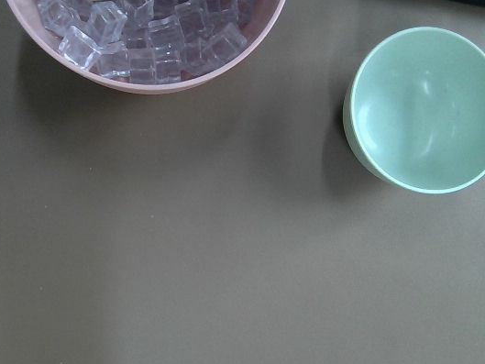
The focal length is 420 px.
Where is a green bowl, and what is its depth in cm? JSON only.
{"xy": [414, 109], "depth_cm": 38.5}
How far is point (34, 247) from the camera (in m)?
0.356
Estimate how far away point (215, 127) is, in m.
0.375
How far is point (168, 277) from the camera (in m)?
0.365
